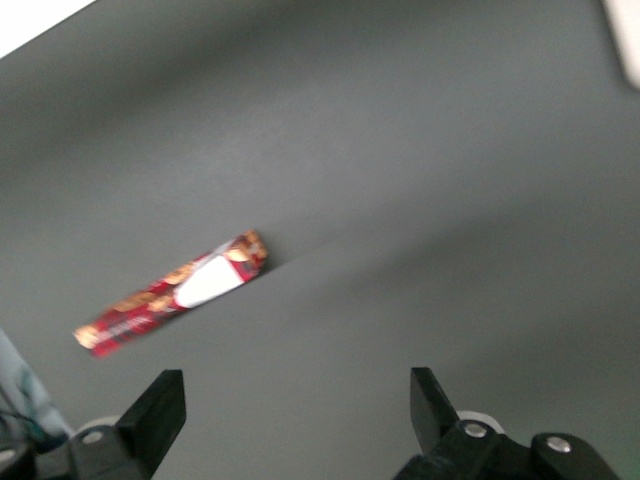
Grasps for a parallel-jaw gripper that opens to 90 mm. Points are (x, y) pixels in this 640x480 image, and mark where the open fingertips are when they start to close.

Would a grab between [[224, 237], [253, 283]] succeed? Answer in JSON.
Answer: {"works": false, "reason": "off_balance"}

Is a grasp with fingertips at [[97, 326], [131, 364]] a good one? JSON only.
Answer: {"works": false, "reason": "finger_hits_object"}

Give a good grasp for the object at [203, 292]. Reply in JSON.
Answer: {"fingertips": [[150, 280], [187, 321]]}

